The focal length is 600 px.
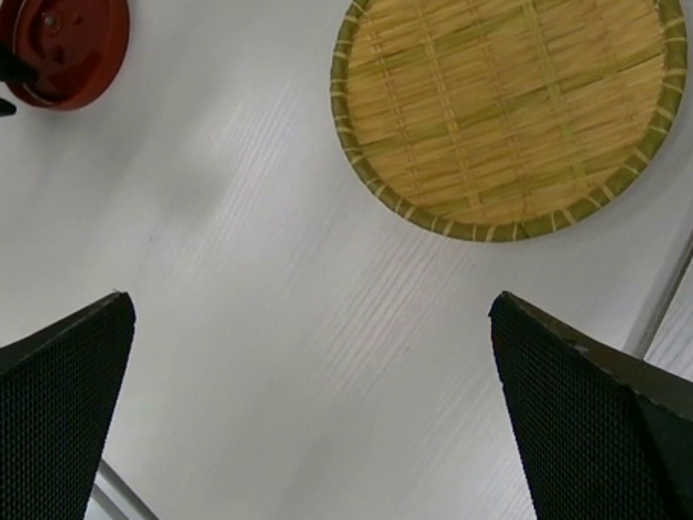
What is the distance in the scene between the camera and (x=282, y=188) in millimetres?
372

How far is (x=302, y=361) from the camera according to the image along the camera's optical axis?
37.1 centimetres

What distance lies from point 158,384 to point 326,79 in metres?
0.235

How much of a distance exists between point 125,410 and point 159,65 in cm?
24.5

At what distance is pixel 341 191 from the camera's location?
358 millimetres

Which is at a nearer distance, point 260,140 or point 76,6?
point 260,140

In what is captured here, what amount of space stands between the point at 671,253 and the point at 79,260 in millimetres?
383

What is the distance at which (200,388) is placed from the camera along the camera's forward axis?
1.305 ft

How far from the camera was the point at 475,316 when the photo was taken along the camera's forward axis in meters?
0.332

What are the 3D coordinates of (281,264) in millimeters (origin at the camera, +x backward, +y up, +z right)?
(-374, -3, -41)

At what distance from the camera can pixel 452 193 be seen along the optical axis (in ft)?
1.050

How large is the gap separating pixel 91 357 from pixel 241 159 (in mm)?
274

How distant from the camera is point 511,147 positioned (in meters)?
0.313

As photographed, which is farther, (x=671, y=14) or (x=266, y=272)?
(x=266, y=272)

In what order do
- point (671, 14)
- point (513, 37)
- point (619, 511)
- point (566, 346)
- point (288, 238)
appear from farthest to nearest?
point (288, 238) > point (513, 37) > point (671, 14) > point (566, 346) > point (619, 511)

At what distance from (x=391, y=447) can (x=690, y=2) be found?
283 mm

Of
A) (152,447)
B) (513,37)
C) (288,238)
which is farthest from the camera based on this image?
(152,447)

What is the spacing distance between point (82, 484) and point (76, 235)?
35.2cm

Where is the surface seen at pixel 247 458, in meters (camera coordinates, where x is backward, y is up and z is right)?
(-0.386, -0.127, -0.064)

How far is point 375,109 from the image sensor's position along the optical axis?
334 millimetres

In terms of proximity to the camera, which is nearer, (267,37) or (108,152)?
(267,37)

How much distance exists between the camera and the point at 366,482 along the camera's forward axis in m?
0.358

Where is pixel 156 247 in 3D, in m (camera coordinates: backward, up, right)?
(-0.408, 0.009, -0.132)
